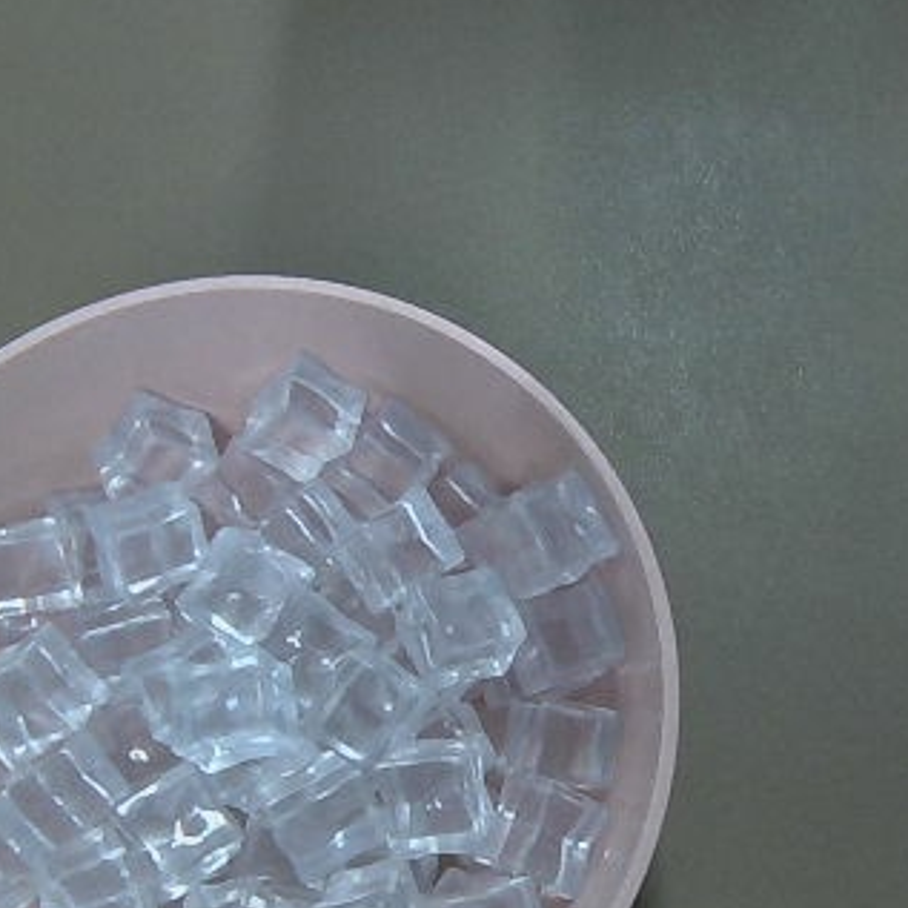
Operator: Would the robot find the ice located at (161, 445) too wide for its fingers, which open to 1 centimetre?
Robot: Yes.
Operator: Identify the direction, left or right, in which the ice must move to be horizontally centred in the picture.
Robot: right
